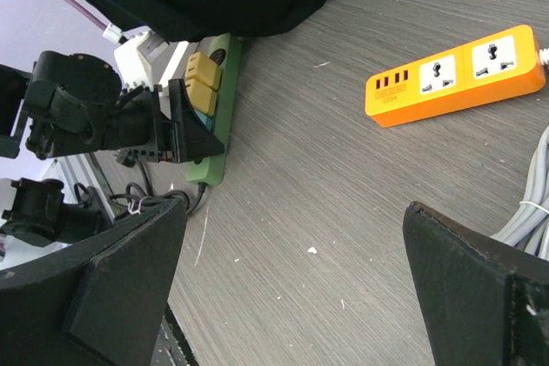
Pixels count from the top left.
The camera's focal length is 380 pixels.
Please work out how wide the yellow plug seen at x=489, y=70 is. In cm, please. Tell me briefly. Around 5.6 centimetres, I'd say.
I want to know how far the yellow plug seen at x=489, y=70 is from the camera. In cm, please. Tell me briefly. About 31.5 centimetres from the camera.
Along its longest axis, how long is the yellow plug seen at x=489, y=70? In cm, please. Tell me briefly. Estimated 15.5 centimetres.
